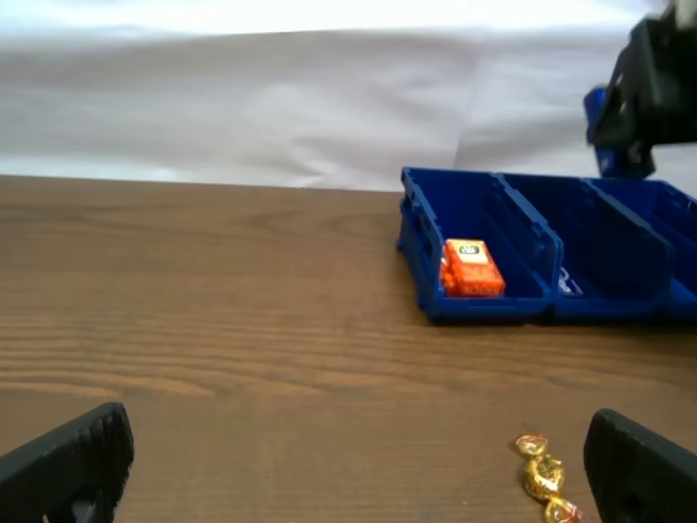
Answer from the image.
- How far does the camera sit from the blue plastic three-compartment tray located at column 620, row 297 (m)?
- about 0.428 meters
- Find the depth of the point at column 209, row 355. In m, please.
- about 0.347 meters
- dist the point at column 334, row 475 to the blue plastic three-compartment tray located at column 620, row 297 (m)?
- about 0.314 meters
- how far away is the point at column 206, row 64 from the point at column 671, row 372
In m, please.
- about 0.549 meters
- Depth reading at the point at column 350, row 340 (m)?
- about 0.375 meters
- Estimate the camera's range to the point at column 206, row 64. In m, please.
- about 0.535 meters
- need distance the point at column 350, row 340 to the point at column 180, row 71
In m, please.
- about 0.378 meters
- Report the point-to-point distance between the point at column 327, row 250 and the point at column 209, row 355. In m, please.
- about 0.184 meters
